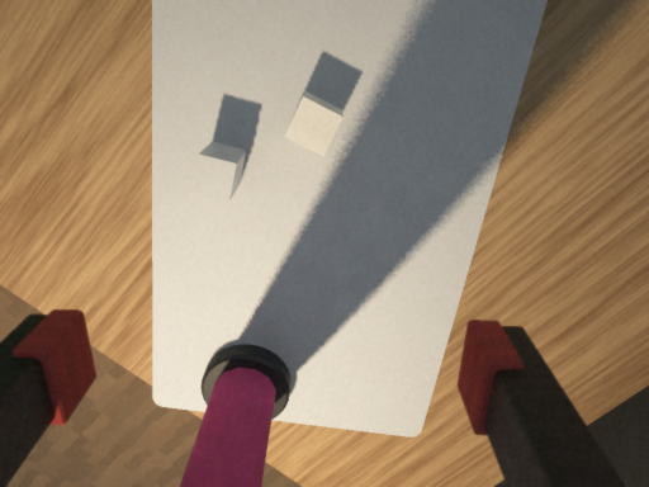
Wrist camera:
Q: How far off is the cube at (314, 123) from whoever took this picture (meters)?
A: 0.369
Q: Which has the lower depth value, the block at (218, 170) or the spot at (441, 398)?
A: block at (218, 170)
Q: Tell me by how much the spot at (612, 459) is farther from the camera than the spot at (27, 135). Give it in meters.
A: 0.150
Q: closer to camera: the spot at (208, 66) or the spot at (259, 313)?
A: spot at (208, 66)
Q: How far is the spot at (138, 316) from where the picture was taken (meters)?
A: 0.481
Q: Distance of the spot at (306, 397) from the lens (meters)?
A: 0.518
